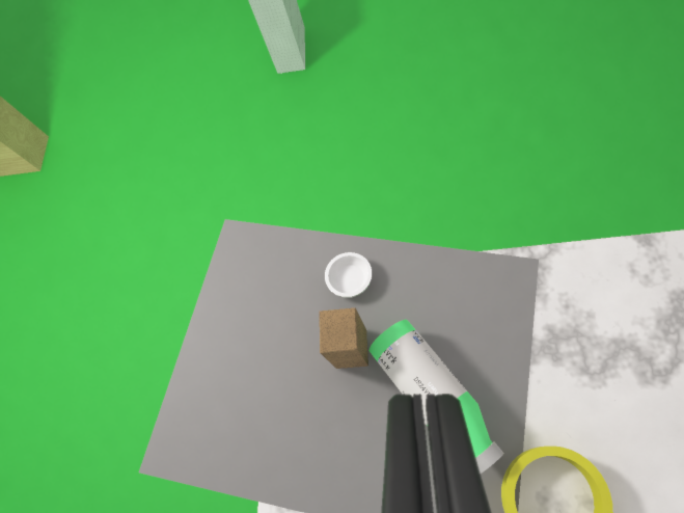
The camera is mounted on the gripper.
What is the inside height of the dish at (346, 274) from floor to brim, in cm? Approx. 1.3 centimetres
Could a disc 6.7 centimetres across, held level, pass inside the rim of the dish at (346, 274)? No
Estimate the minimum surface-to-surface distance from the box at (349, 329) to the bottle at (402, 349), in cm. Approx. 0.5 centimetres
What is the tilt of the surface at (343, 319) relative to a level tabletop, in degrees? Approx. 0 deg
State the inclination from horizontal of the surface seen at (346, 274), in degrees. Approx. 0 deg
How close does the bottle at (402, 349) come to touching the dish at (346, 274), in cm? Approx. 6.2 centimetres
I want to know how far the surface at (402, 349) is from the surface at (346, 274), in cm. Approx. 13.2 centimetres
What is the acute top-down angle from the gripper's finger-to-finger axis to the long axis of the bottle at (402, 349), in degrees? Approx. 53 deg
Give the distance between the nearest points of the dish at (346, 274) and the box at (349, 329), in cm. Approx. 3.6 centimetres
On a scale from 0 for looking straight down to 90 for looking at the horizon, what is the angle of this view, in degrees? Approx. 26 deg
